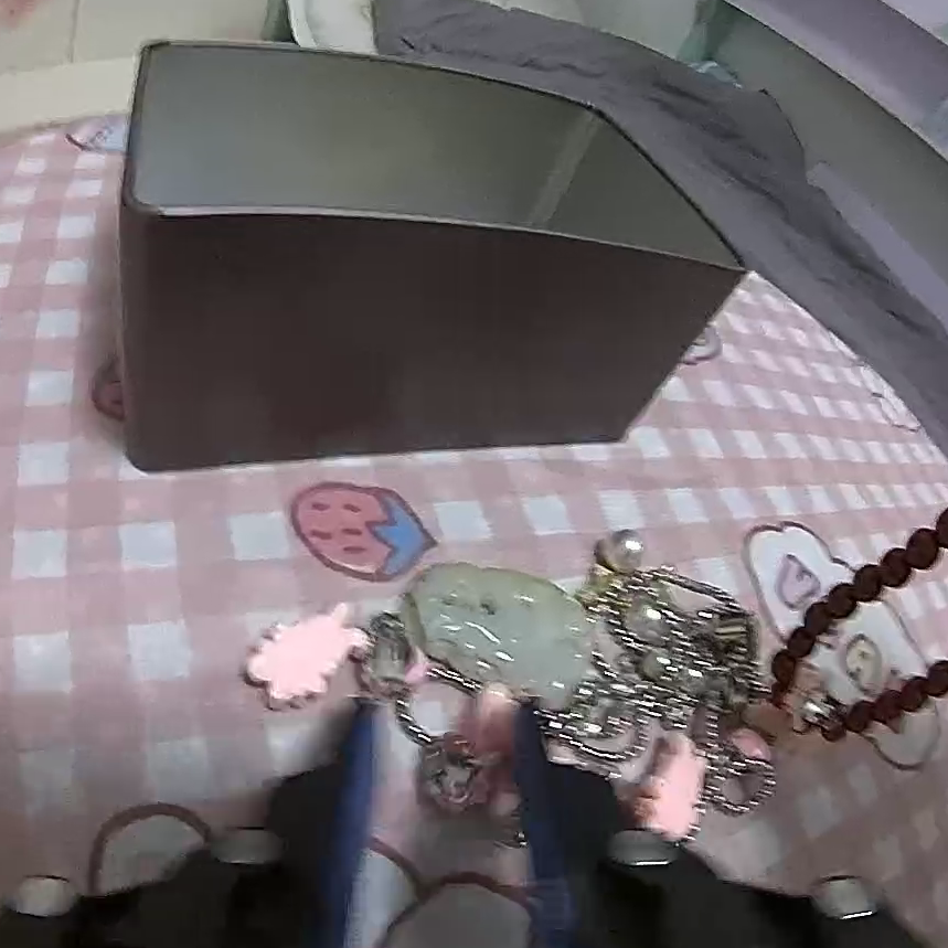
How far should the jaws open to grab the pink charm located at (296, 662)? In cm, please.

1.4 centimetres

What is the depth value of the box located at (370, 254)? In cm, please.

11.1 centimetres

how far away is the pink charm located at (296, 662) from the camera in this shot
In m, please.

0.125 metres

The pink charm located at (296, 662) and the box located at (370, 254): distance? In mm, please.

76 millimetres

